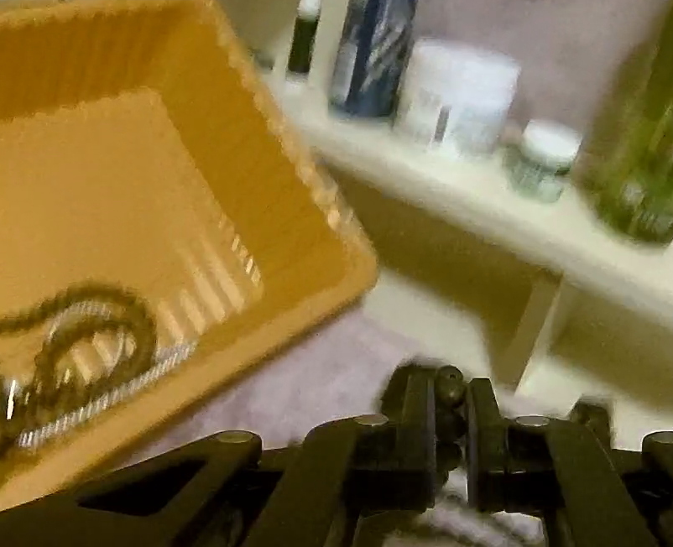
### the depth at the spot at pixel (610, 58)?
About 0.315 m.

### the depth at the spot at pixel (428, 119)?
About 0.337 m.

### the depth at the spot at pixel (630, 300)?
About 0.274 m.

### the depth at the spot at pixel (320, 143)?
About 0.364 m.

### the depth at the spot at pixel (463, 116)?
About 0.330 m.

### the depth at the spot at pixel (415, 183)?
About 0.330 m.

